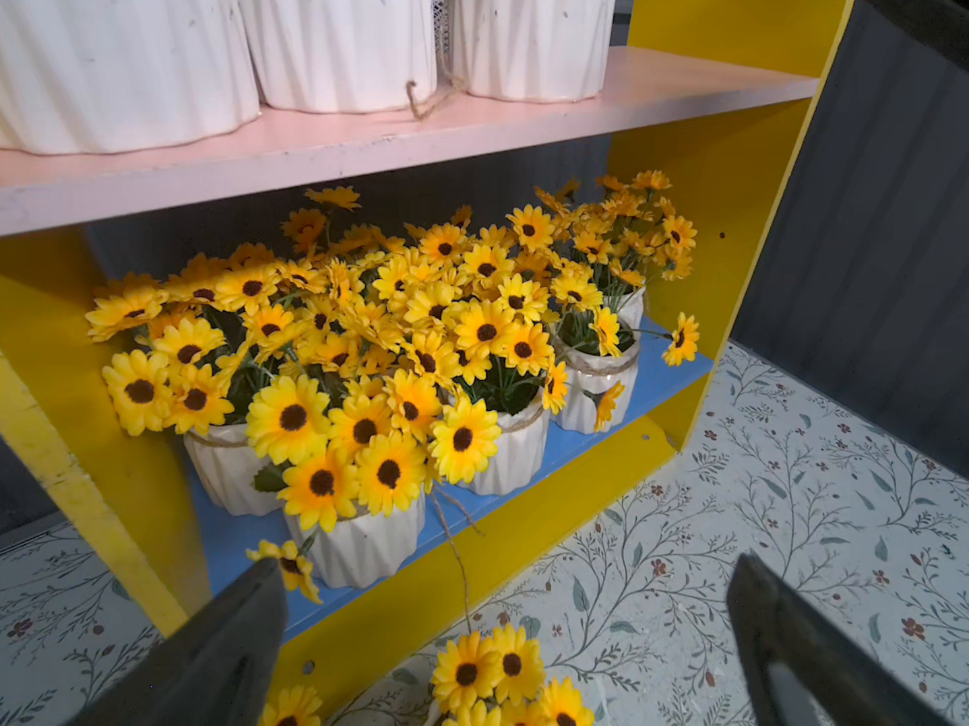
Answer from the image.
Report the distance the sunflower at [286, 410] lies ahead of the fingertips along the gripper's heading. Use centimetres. It's 10.9 centimetres.
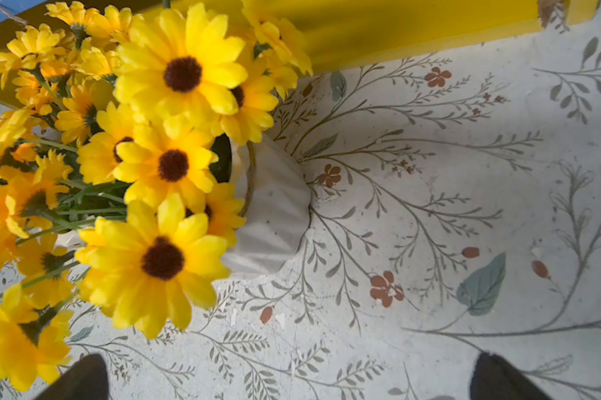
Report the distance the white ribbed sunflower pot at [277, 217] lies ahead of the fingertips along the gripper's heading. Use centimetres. It's 11.7 centimetres.
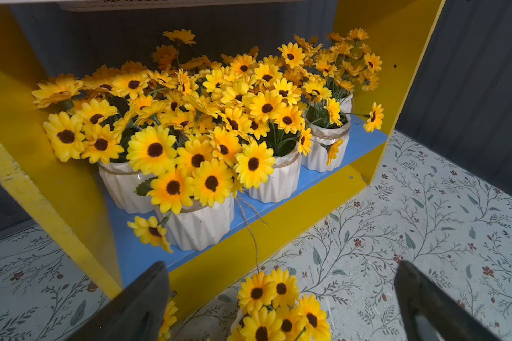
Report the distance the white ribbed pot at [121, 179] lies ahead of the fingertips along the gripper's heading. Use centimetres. It's 16.2 centimetres.
